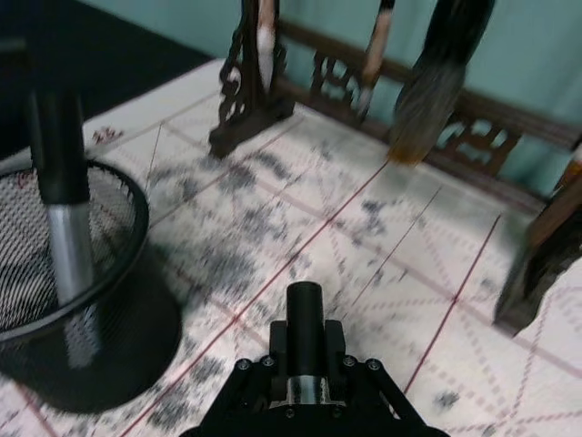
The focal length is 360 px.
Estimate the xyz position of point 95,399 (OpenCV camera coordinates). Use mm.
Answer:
(-86, 80, 158)

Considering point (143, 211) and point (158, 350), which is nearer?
point (143, 211)

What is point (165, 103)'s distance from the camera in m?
0.33

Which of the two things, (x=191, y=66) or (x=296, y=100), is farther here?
(x=191, y=66)

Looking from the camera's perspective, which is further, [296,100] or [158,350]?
[296,100]

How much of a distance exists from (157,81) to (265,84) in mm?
129

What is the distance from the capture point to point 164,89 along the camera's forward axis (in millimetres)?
339

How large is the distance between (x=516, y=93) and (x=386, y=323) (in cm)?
21.3

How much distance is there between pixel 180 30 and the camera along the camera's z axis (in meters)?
0.46

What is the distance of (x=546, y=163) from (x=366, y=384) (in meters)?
0.25

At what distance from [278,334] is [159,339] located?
0.197 ft

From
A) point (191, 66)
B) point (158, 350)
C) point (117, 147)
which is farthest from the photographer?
point (191, 66)

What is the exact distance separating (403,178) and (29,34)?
44.7 centimetres

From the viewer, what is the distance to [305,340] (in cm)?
14.6

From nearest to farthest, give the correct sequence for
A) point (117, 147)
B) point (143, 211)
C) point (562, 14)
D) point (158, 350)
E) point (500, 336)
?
point (143, 211) < point (158, 350) < point (500, 336) < point (562, 14) < point (117, 147)

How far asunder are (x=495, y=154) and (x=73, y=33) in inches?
17.97

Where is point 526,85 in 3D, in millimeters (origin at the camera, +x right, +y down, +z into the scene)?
(180, -101, 269)

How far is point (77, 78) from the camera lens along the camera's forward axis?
0.35 m

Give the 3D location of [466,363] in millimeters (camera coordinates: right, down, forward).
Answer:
(92, 76, 185)

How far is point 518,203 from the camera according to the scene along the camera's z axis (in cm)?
24.5

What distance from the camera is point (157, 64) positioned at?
36.9 centimetres

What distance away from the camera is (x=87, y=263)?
15.1cm

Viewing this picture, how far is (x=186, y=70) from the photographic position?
36.3 centimetres
